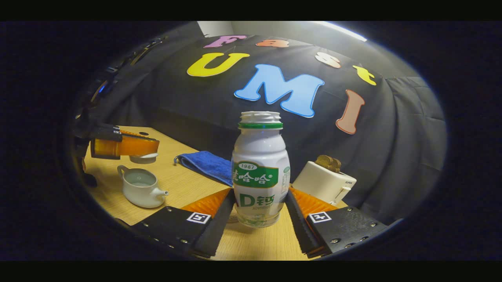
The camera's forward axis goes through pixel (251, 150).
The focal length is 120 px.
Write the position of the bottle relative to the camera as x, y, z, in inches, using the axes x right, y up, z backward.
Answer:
(0.3, -0.3, -3.8)
